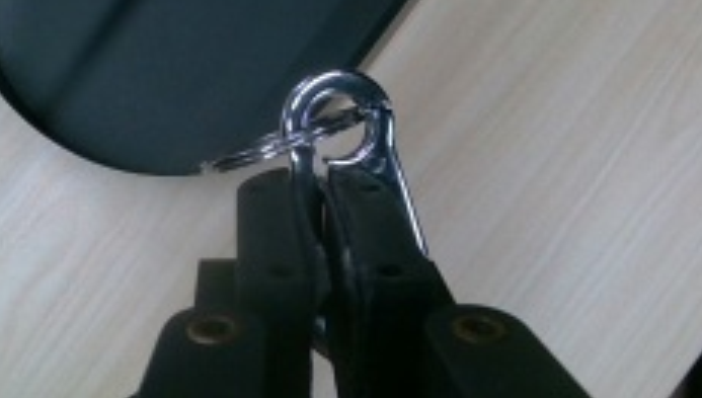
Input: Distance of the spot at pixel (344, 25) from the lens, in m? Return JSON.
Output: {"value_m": 0.271}
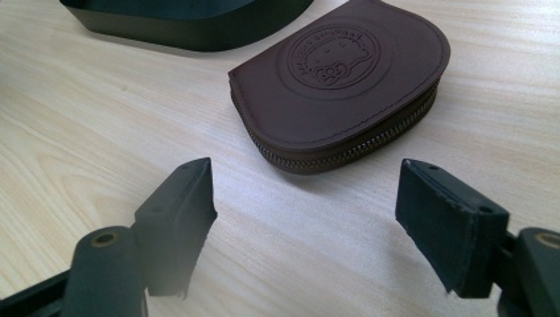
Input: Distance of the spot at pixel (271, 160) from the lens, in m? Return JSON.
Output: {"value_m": 0.149}
